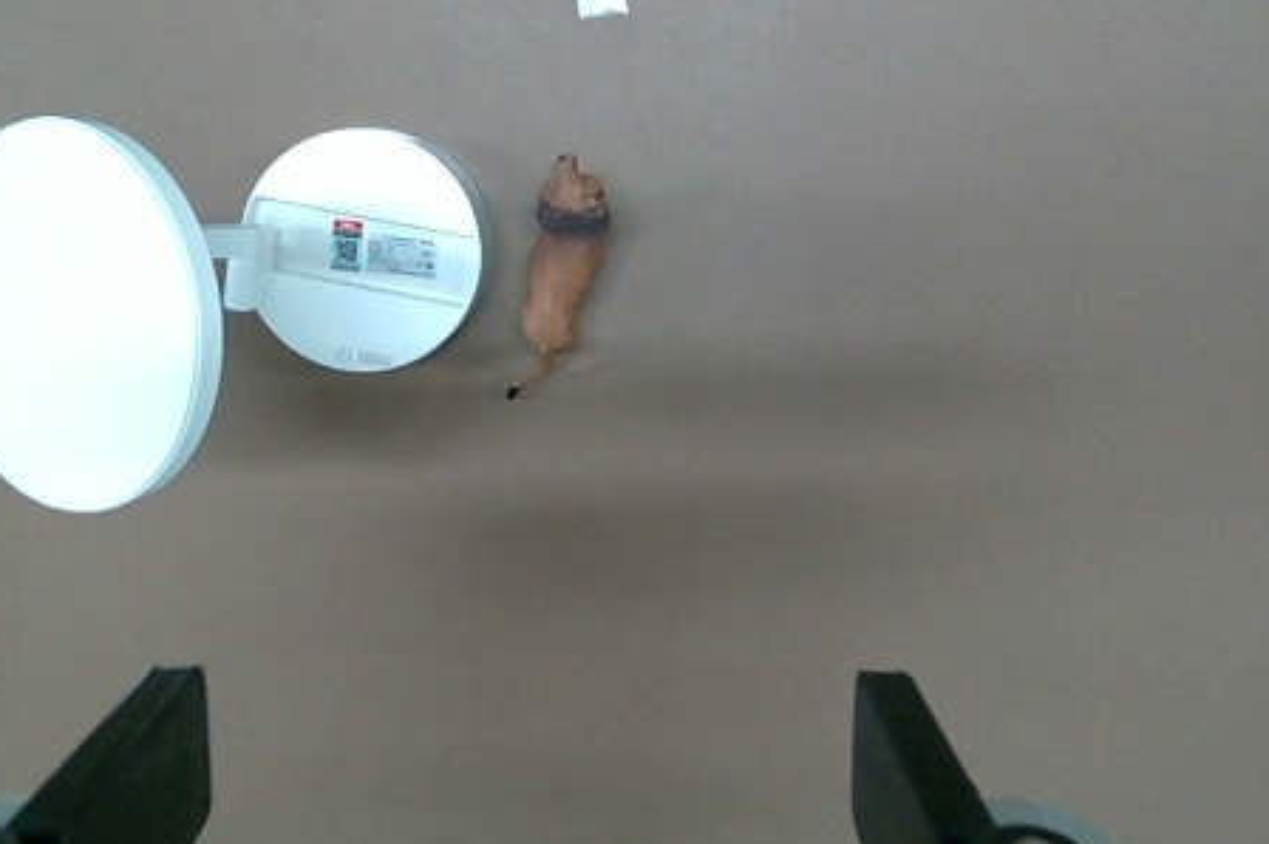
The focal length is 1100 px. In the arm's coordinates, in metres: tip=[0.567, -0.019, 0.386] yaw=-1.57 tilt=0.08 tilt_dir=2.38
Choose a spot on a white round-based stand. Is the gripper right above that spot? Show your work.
White round-based stand: pixel (75, 304)
Going straight down, the gripper lands at: (626, 290)
Offset right in the image ≈ -0.154 m
Offset up in the image ≈ 0.035 m
Image right, in the arm's axes = (cos(yaw), sin(yaw)) = (cos(-1.57), sin(-1.57)) = (0.001, -1.000)
Image up, in the arm's axes = (-sin(yaw), cos(yaw)) = (1.000, 0.001)
Move = offset right · image right + offset up · image up = -0.154 · (0.001, -1.000) + 0.035 · (1.000, 0.001) = (0.035, 0.154) m
Goal = tip + move = (0.567, -0.019) + (0.035, 0.154) = (0.602, 0.135) m
Length of the move = √(0.035² + 0.154²) = 0.158 m
Lined up (within 0.02 m)? 0.158 ≥ 0.02, so no
